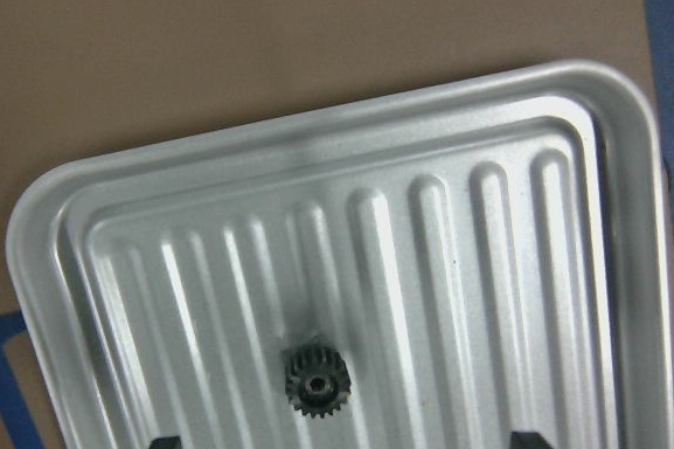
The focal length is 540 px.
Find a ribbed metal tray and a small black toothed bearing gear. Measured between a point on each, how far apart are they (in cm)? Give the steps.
Ribbed metal tray: pixel (465, 230), depth ≈ 17.8 cm
Small black toothed bearing gear: pixel (317, 377), depth ≈ 17.7 cm
Gap in the image plane ≈ 6.8 cm
Depth gap = 17.8 - 17.7 = 0.1 cm
Straight-line distance = √(gap in the image plane² + depth gap²) = √(6.8² + 0.1²) = 6.8 cm
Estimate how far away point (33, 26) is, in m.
0.160
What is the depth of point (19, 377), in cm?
18.1
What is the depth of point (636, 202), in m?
0.176
